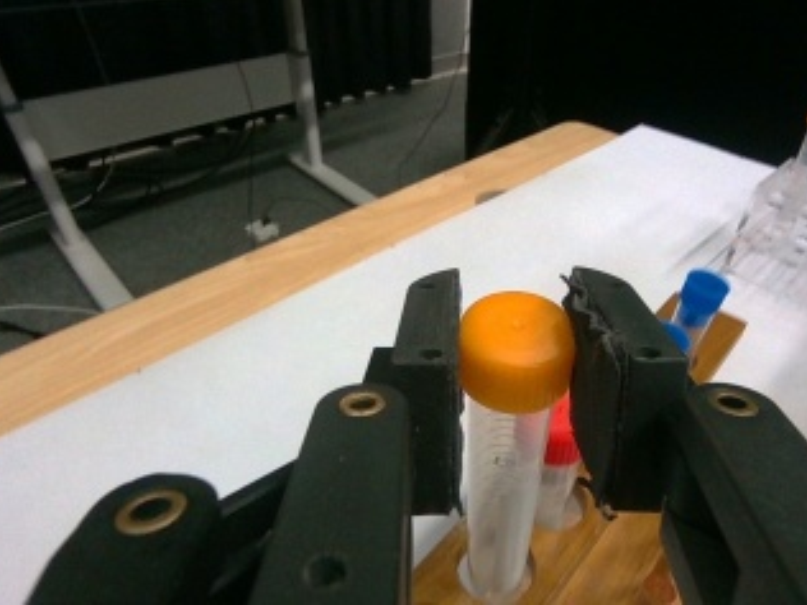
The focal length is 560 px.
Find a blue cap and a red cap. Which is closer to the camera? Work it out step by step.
Blue cap: at (703, 292), depth ~ 20.9 cm
Red cap: at (563, 453), depth ~ 13.5 cm
Depths: 13.5 < 20.9
Closer: red cap
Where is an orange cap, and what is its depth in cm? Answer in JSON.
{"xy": [517, 343], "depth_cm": 8.6}
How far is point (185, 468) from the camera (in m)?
0.276
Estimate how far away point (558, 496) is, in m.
0.157
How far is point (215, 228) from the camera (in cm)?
160.5
